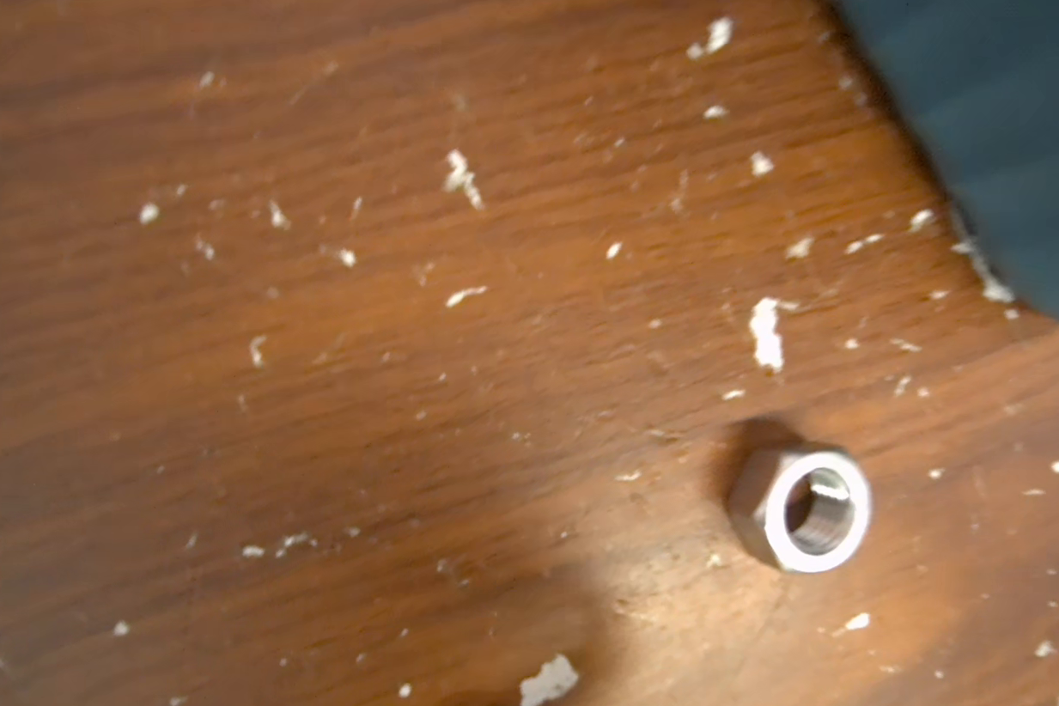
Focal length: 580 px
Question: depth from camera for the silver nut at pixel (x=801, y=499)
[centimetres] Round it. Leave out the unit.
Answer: 13

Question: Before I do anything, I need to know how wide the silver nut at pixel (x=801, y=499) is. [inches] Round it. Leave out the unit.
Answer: 1

